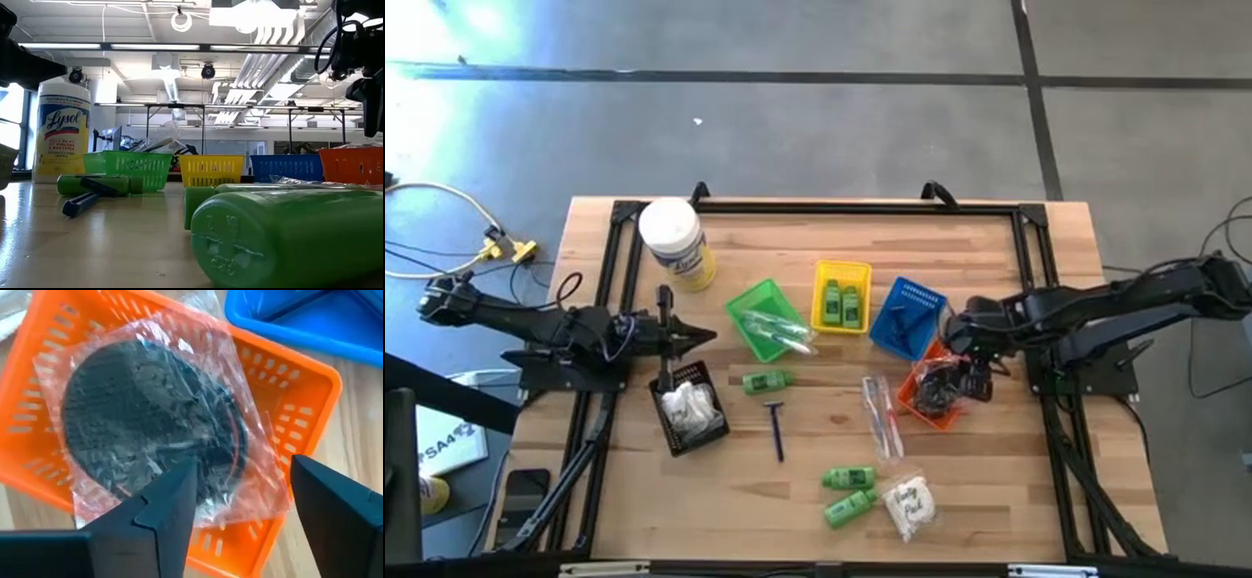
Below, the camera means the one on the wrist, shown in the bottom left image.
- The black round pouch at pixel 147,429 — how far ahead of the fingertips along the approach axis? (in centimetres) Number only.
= 3.4
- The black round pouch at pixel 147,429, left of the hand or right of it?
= left
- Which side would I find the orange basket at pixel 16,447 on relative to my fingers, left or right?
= left
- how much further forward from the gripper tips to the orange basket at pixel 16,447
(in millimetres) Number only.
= 45
